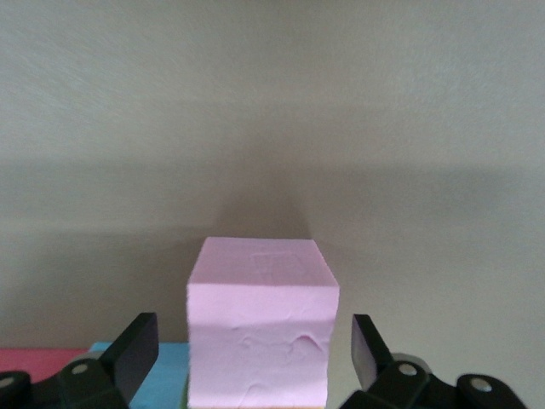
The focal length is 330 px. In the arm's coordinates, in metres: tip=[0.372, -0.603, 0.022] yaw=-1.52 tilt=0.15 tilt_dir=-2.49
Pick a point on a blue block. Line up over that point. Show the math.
Blue block: pixel (166, 375)
Spot straight below the gripper: (254, 333)
Gap right in the picture ≈ -0.047 m
Gap up in the picture ≈ -0.028 m
Picture right, in the arm's axes = (cos(yaw), sin(yaw)) = (cos(-1.52), sin(-1.52)) = (0.051, -0.999)
Picture up, in the arm's axes = (-sin(yaw), cos(yaw)) = (0.999, 0.051)
Move = gap right · picture right + gap up · picture up = -0.047 · (0.051, -0.999) + (-0.028) · (0.999, 0.051) = (-0.030, 0.046) m
Target = tip + move = (0.372, -0.603) + (-0.030, 0.046) = (0.342, -0.557) m
Length of the move = √((-0.030)² + 0.046²) = 0.055 m
Lined up already (within 0.02 m)? 0.055 ≥ 0.02, so no
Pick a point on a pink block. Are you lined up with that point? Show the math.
Pink block: pixel (260, 327)
Spot straight below the gripper: (254, 333)
Gap right in the picture ≈ 0.002 m
Gap up in the picture ≈ 0.026 m
Picture right, in the arm's axes = (cos(yaw), sin(yaw)) = (cos(-1.52), sin(-1.52)) = (0.051, -0.999)
Picture up, in the arm's axes = (-sin(yaw), cos(yaw)) = (0.999, 0.051)
Move = gap right · picture right + gap up · picture up = 0.002 · (0.051, -0.999) + 0.026 · (0.999, 0.051) = (0.026, -0.001) m
Target = tip + move = (0.372, -0.603) + (0.026, -0.001) = (0.398, -0.604) m
Length of the move = √(0.026² + (-0.001)²) = 0.026 m
Lined up (within 0.02 m)? 0.026 ≥ 0.02, so no
